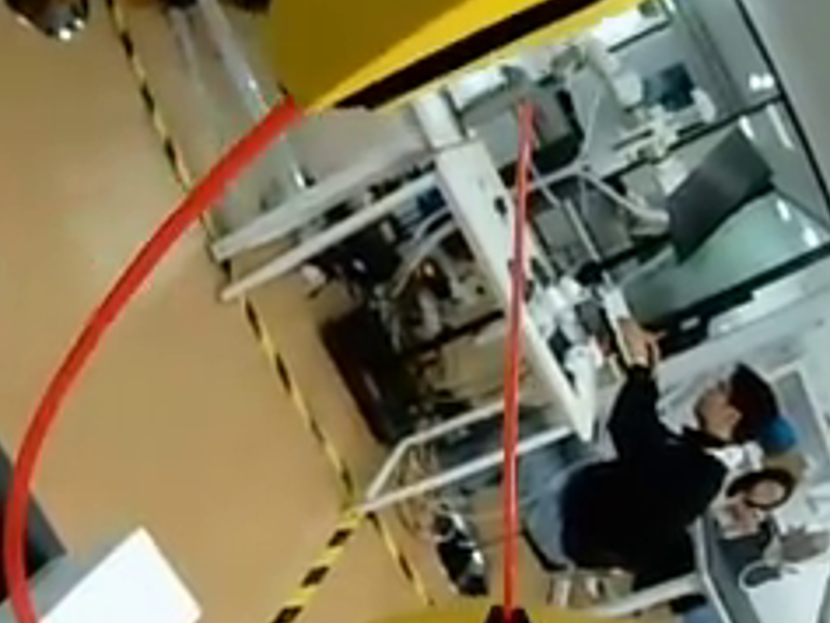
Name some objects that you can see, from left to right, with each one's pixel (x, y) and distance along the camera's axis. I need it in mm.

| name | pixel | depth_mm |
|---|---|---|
| white desk | [425, 124] | 1762 |
| white desk | [478, 197] | 1866 |
| computer monitor | [733, 173] | 2071 |

